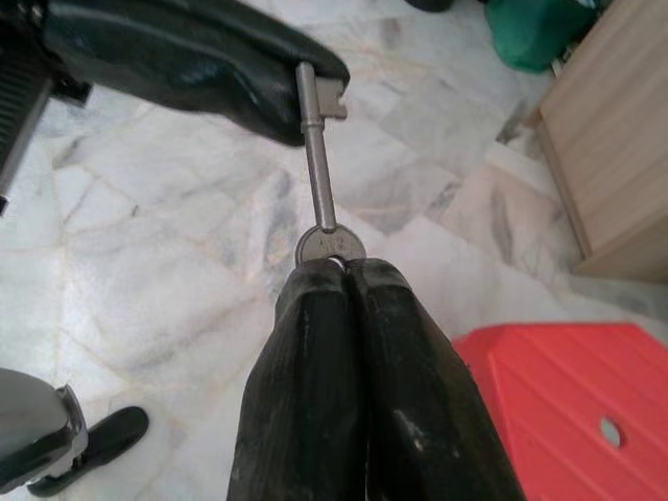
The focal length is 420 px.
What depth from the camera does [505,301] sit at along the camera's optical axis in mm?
1037

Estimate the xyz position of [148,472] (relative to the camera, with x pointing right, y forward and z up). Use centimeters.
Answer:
(-32.3, 73.9, -39.4)

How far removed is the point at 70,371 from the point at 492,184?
112.5 cm

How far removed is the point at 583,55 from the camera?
1.13m

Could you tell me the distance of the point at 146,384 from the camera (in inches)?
31.80

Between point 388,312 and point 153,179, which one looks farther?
point 153,179

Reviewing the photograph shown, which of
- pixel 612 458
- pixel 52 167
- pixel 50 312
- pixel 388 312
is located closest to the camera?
pixel 388 312

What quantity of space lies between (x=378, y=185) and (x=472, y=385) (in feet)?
3.59

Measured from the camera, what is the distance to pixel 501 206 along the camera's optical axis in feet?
3.88

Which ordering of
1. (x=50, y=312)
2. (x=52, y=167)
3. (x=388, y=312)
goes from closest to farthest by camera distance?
1. (x=388, y=312)
2. (x=50, y=312)
3. (x=52, y=167)

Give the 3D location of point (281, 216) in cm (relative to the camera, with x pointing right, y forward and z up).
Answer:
(-12.8, 104.5, 7.7)

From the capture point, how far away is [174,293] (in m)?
0.91

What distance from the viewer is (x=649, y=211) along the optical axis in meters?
0.91

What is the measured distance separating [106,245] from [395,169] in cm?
74.9

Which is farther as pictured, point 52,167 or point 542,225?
point 542,225

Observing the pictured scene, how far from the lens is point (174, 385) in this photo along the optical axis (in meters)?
0.82

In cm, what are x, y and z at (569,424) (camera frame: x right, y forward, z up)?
(26.6, 47.2, -19.8)

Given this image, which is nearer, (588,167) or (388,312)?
(388,312)

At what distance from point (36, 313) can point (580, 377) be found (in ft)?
3.08

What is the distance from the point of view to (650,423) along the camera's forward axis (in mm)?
491

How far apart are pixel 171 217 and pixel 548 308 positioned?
94.7cm

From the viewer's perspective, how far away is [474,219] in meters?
1.14

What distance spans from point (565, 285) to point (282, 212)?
0.76 meters
